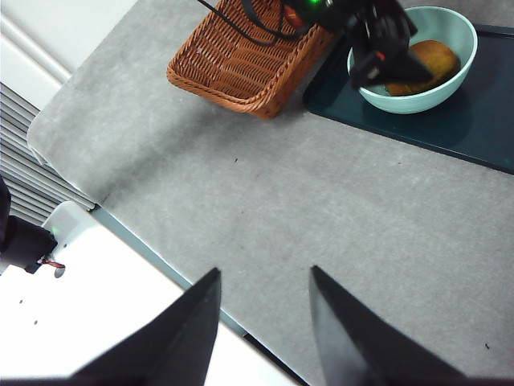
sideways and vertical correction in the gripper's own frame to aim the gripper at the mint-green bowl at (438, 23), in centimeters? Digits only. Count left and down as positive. -18, -10
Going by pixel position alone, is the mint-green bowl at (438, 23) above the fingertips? yes
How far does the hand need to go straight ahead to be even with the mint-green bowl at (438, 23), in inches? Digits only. 12
